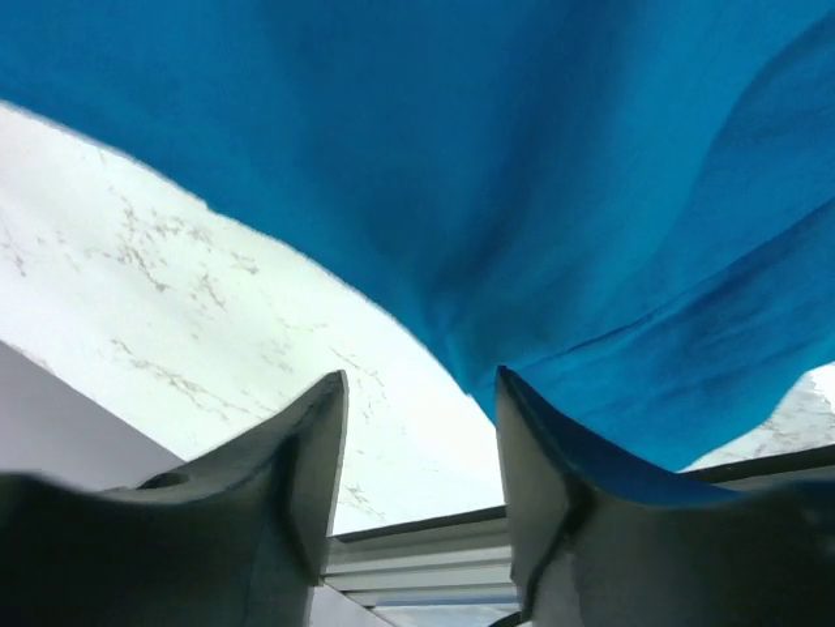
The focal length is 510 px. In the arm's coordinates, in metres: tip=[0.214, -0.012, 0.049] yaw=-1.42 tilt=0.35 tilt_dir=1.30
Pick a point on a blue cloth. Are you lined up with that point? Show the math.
Blue cloth: at (578, 190)
Spot straight below the gripper: (444, 323)
Gap right in the image: about 0.033 m
Gap up in the image: about 0.055 m
Image right, in the arm's axes = (cos(yaw), sin(yaw)) = (cos(-1.42), sin(-1.42)) = (0.150, -0.989)
Image up, in the arm's axes = (-sin(yaw), cos(yaw)) = (0.989, 0.150)
Move = gap right * image right + gap up * image up = 0.033 * (0.150, -0.989) + 0.055 * (0.989, 0.150) = (0.059, -0.024) m
Goal = tip + move = (0.214, -0.012) + (0.059, -0.024) = (0.273, -0.036) m
Distance to move = sqrt(0.059^2 + (-0.024)^2) = 0.064 m
Lined up (within 0.02 m)? 0.064 >= 0.02, so no
